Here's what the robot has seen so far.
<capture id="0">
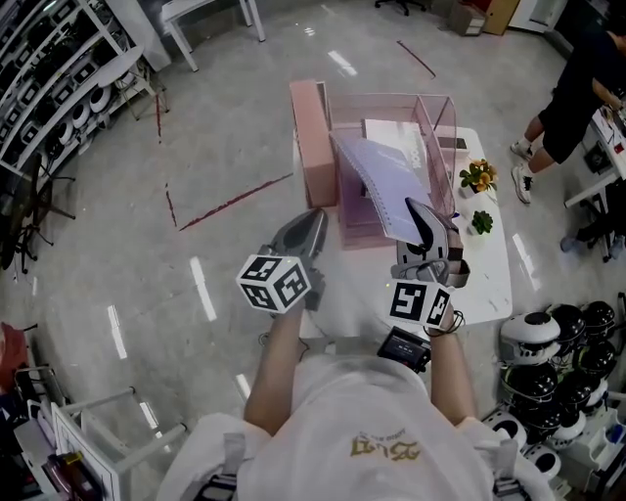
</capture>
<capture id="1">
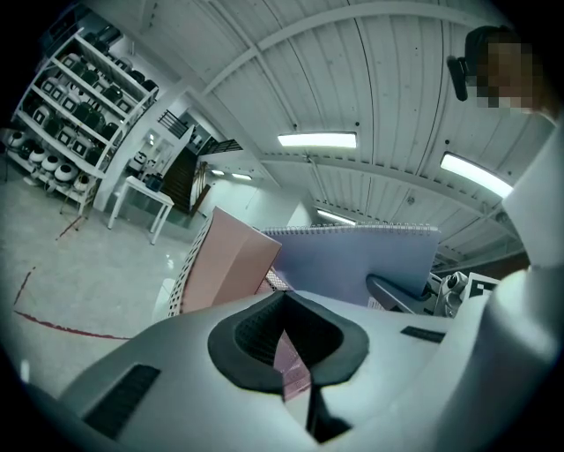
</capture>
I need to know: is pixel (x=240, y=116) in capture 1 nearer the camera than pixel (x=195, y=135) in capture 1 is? yes
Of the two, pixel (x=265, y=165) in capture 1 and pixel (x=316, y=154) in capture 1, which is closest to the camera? pixel (x=316, y=154) in capture 1
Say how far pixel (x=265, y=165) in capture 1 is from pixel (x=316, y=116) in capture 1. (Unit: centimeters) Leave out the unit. 218
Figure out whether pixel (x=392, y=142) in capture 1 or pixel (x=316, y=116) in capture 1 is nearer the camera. pixel (x=392, y=142) in capture 1
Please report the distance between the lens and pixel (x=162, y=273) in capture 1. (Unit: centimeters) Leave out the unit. 139
